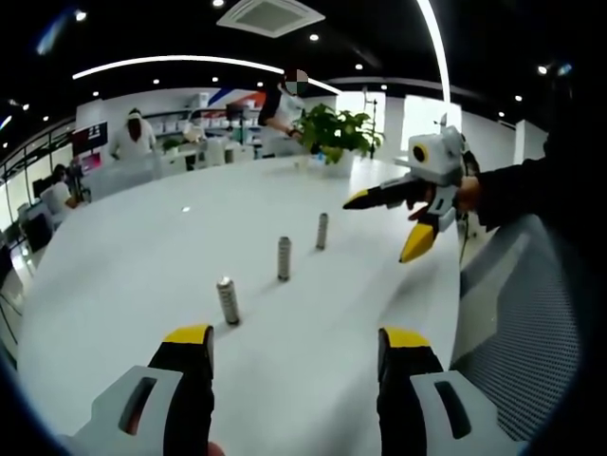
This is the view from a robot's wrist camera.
**Question:** How far from the camera would you say the potted plant @ <336, 132> is, in centimetres?
**Answer:** around 72.3cm

**Question:** The spot at <463, 295> is how far from the camera, in centimetres?
**Answer:** around 24.4cm

**Question:** If I'm looking through this camera, how far away is the spot at <216, 305>, in centimetres?
**Answer:** around 20.3cm

**Question:** Looking at this photo, is the spot at <182, 340> farther from the camera than the spot at <323, 109>? Return a boolean.
**Answer:** false

**Question:** how far away is the spot at <385, 272> from the camera in this shot
(in centimetres)
**Answer:** around 27.2cm

**Question:** Please report the distance between the lens and the spot at <424, 220>. (in centimetres)
**Answer:** around 18.9cm

**Question:** Estimate the distance between the camera and the spot at <330, 393>. (in centimetres)
**Answer:** around 12.4cm

